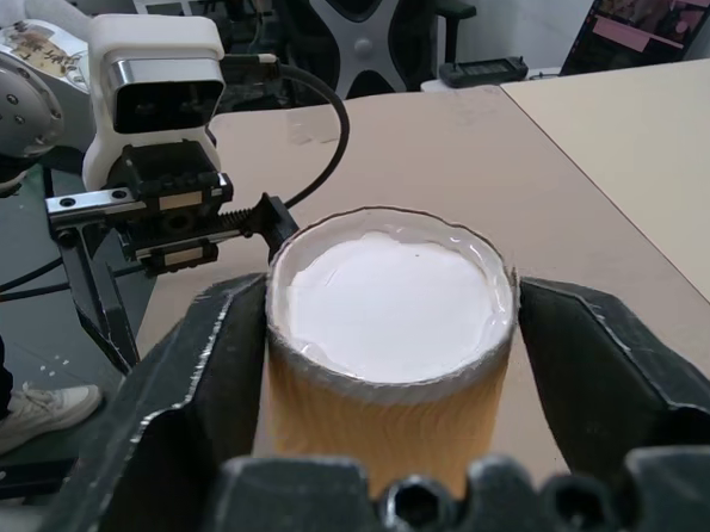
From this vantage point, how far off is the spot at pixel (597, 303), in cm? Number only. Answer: 7.6
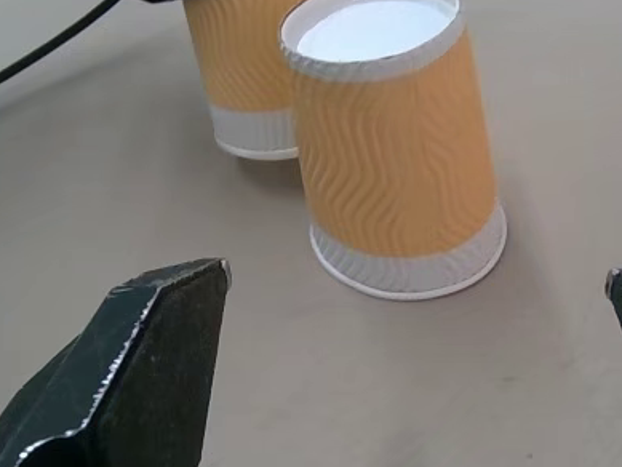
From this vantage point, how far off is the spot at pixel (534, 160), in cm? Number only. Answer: 24.1
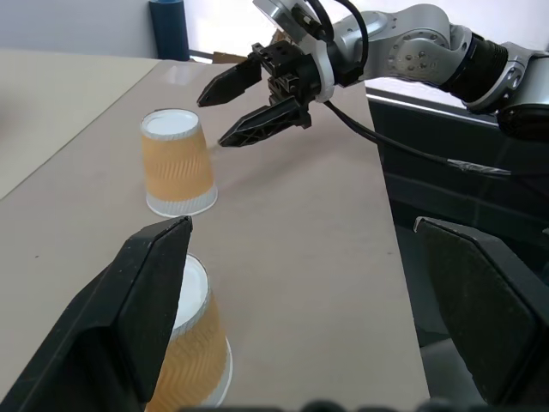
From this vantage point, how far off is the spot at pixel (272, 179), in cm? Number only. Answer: 37.0
